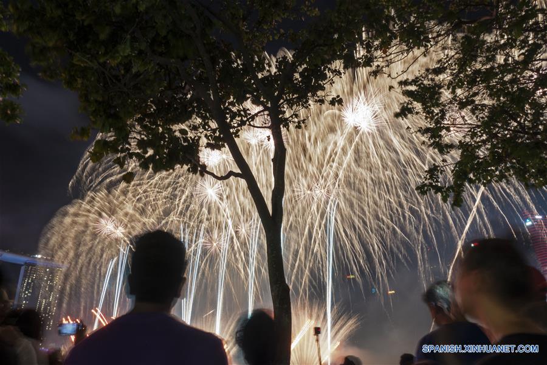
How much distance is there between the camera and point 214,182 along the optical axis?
64.2 feet

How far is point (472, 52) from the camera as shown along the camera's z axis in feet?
31.3

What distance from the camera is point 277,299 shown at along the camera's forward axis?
653 cm

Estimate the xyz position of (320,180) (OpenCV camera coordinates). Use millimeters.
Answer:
(2139, -69, 17562)

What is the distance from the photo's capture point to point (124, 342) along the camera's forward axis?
1.85 m

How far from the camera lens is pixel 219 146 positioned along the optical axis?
9656 millimetres

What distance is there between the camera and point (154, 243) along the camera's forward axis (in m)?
2.24

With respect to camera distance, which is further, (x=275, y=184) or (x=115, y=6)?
(x=275, y=184)

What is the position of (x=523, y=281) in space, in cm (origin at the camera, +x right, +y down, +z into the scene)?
(136, 54, 210)

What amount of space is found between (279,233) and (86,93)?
439 cm

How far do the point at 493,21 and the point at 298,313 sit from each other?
2502 centimetres

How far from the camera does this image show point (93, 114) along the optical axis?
7.10 m

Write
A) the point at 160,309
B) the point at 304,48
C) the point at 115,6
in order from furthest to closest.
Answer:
the point at 304,48 > the point at 115,6 > the point at 160,309

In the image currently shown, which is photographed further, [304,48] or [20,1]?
[304,48]

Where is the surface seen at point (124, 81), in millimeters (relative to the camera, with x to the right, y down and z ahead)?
(-2888, -1947, 7484)

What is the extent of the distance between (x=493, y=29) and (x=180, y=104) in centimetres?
746

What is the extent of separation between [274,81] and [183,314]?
20918 mm

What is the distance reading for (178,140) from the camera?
28.5ft

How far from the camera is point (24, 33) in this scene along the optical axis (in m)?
6.49

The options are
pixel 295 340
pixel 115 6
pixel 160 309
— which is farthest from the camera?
pixel 295 340

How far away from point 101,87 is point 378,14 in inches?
229

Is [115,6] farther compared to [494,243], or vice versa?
[115,6]

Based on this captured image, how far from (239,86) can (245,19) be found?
5.93 feet
